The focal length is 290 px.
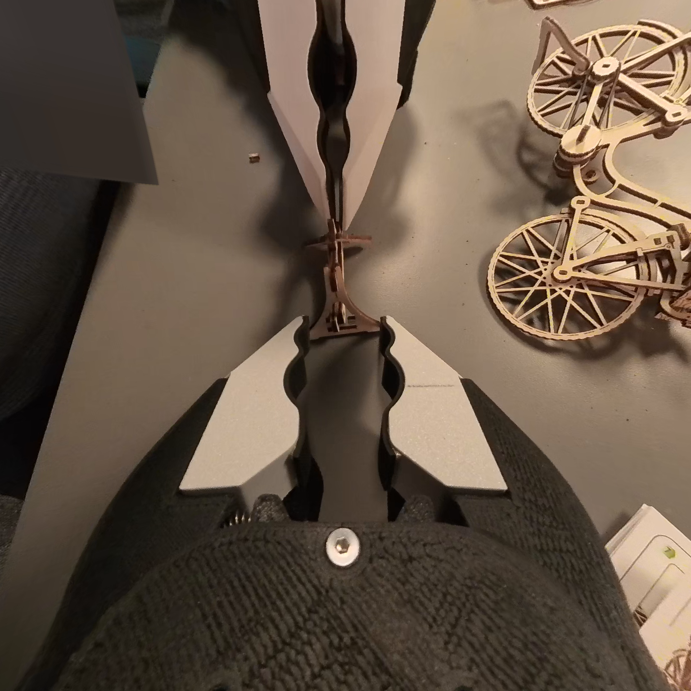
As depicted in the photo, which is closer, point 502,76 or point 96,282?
point 96,282

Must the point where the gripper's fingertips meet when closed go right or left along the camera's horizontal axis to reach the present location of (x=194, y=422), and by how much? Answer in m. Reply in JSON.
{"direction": "left", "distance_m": 0.041}

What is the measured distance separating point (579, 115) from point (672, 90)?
36 millimetres

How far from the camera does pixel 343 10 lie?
12.0 centimetres

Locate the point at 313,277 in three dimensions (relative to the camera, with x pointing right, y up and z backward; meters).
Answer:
(-0.018, 0.039, -0.167)

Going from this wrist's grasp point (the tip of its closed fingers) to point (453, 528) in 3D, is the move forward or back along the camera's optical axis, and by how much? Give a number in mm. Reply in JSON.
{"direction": "back", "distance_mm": 101}

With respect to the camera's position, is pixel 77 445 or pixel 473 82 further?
pixel 473 82

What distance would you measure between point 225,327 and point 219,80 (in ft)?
0.681

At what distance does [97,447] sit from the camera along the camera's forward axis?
146 mm

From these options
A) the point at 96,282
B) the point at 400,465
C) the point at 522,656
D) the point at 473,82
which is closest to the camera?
the point at 522,656

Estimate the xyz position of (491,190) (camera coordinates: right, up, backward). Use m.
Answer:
(0.088, 0.094, -0.176)

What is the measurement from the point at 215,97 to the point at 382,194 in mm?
158

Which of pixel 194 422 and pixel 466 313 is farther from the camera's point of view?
pixel 466 313

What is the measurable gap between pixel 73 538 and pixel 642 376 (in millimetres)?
276

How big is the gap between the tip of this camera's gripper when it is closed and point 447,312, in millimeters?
55

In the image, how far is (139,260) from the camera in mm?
179

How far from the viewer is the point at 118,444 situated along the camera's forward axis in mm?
145

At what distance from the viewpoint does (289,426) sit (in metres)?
0.078

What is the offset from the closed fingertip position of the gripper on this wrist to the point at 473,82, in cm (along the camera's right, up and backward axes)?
(9.0, 17.1, -5.1)

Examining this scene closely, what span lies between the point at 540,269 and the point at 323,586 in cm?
16.3

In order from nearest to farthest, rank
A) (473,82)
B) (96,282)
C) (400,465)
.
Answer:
1. (400,465)
2. (96,282)
3. (473,82)

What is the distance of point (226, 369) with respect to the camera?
0.504ft

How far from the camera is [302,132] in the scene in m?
0.136

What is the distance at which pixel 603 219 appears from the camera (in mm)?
142

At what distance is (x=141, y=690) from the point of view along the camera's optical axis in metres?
0.037

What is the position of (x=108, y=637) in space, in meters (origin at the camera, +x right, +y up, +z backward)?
(-0.033, -0.041, -0.041)

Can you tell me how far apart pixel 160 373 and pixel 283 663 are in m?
0.151
